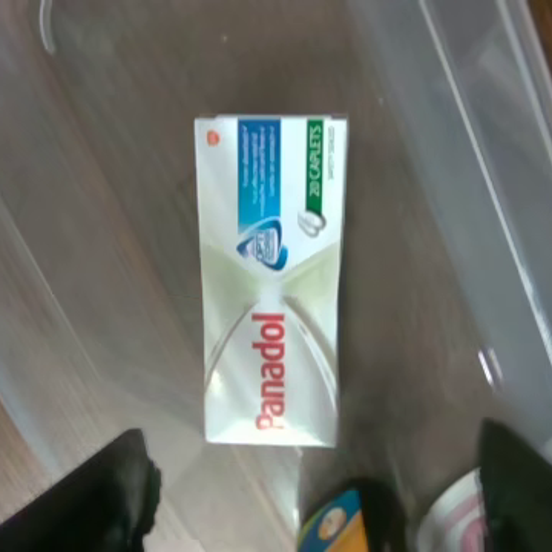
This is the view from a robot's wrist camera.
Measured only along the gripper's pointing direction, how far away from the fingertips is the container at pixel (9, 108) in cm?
Approx. 12.9 centimeters.

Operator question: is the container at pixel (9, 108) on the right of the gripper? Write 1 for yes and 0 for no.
0

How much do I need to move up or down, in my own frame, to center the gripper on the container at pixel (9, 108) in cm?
You need 5.0 centimeters up.

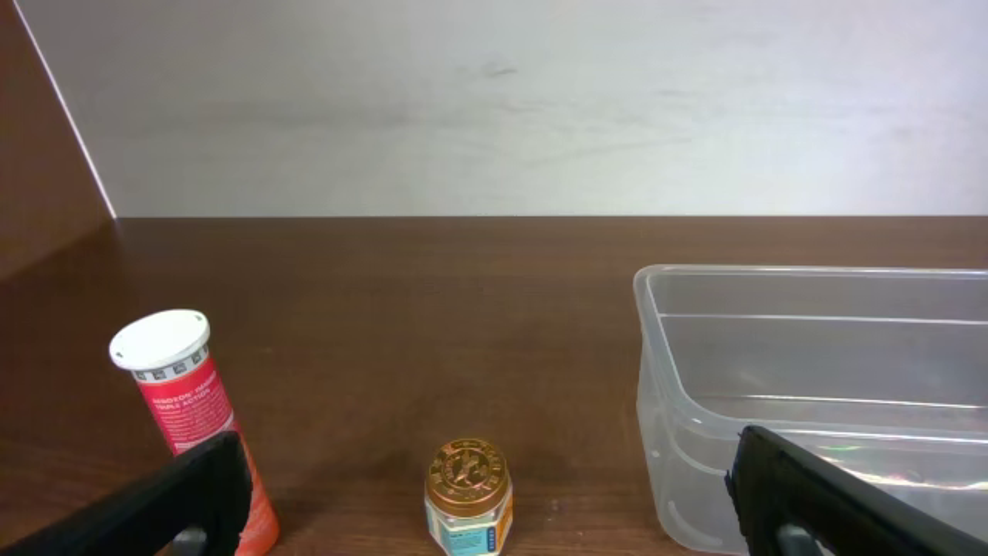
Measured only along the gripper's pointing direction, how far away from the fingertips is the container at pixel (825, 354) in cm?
Approx. 19.2 centimeters.

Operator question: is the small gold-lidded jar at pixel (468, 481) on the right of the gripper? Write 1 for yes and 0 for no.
0

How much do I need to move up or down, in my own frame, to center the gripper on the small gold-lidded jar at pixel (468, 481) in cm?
You need 11.9 centimeters down.

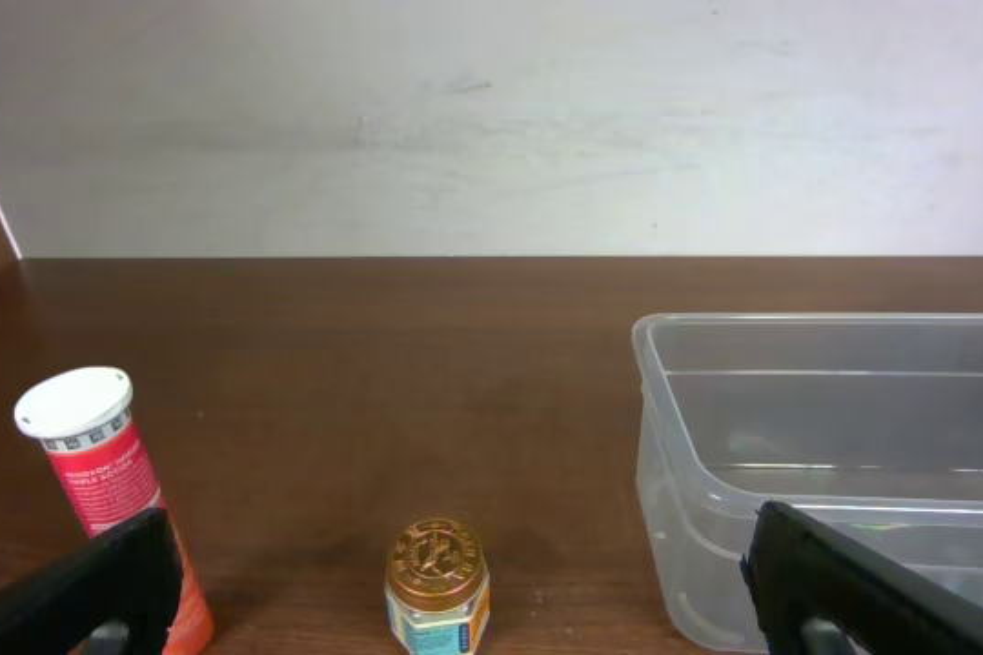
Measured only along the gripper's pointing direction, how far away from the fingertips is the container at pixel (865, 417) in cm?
Approx. 19.1 centimeters.

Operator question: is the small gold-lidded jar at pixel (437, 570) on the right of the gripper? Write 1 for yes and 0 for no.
0

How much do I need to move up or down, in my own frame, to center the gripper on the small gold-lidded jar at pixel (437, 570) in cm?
You need 12.0 centimeters down.

